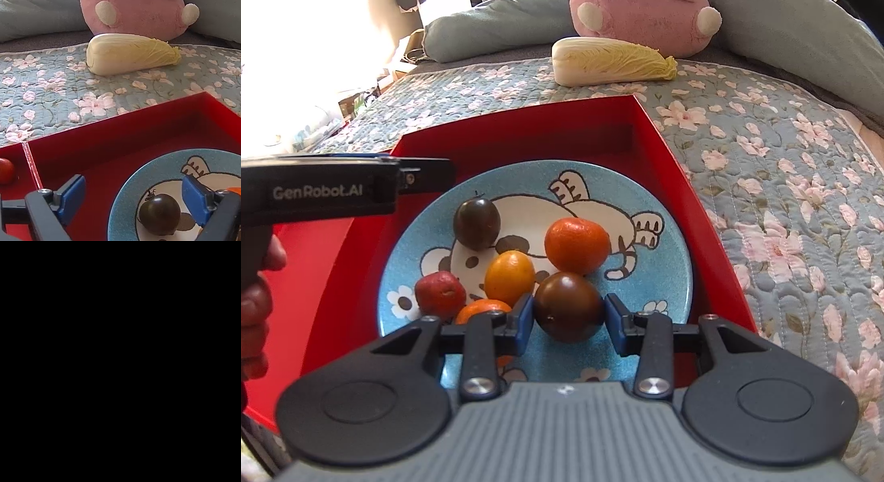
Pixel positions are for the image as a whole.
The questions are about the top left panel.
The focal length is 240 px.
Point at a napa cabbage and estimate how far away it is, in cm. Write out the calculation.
Position in the image: (131, 57)
Endpoints: (130, 34), (134, 71)
Size in pixels = √((134 - 130)² + (71 - 34)²) = 37 px
Actual size ≈ 7.5 cm
Distance = focal length · actual size / size in pixels = 240 · 7.5 / 37 = 48.6 cm
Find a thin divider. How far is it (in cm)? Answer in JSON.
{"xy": [32, 166], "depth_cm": 18.7}
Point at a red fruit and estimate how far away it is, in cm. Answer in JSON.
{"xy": [2, 171], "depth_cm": 22.7}
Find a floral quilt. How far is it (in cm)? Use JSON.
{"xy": [7, 102], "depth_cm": 36.7}
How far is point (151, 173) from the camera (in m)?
0.24
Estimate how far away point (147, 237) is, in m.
0.20
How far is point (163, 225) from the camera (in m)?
0.19
